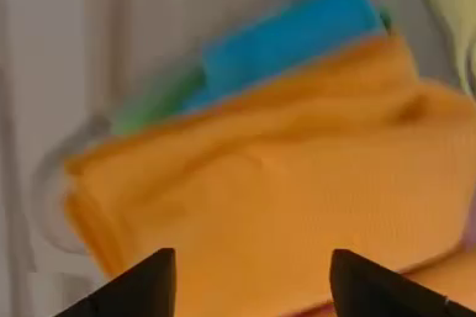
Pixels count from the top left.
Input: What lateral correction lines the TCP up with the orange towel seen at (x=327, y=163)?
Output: 1.4 in to the right.
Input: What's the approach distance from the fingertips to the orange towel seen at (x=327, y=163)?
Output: 3.2 in.
